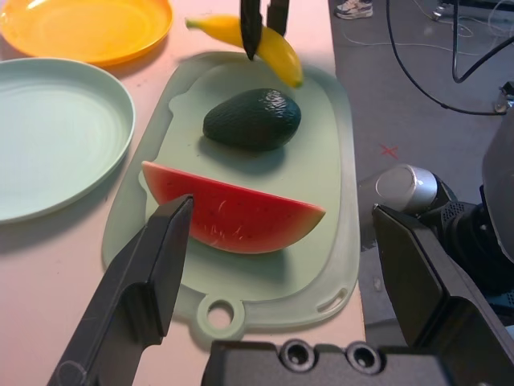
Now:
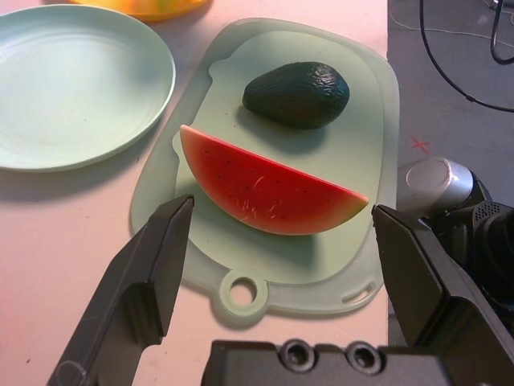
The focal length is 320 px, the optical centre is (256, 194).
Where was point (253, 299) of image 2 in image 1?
[231, 320]
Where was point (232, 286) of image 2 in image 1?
[209, 310]
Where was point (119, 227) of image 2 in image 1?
[92, 267]
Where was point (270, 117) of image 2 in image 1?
[230, 144]
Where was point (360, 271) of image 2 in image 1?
[331, 279]
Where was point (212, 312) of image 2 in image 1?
[192, 338]
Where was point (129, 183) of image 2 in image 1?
[99, 223]
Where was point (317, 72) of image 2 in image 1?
[268, 98]
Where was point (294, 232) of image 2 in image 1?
[262, 249]
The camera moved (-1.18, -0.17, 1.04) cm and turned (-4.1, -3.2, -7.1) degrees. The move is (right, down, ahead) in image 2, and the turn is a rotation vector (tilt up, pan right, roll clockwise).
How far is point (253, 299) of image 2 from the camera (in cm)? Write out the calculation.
Match in image 1: (231, 320)
Lens distortion: small
Without the rotation = (231, 320) rotated by (4.1, 3.2, 7.1) degrees = (236, 291)
Disparity in x = 236 - 253 = -17 px
Pixels from centre = 236 - 256 = -20 px
Depth = (focal length * move right - pixels from centre * move ahead) / disparity = (320 * (-1.18) - (-20) * 1.04) / (-17) = (-377.6 - (-20.8)) / (-17) = -356.8 / (-17) = 21.0 cm
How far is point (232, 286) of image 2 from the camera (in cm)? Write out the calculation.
Match in image 1: (209, 310)
Lens distortion: small
Without the rotation = (209, 310) rotated by (4.1, 3.2, 7.1) degrees = (216, 279)
Disparity in x = 216 - 232 = -16 px
Pixels from centre = 216 - 256 = -40 px
Depth = (focal length * move right - pixels from centre * move ahead) / disparity = (320 * (-1.18) - (-40) * 1.04) / (-16) = (-377.6 - (-41.6)) / (-16) = -336 / (-16) = 21.0 cm
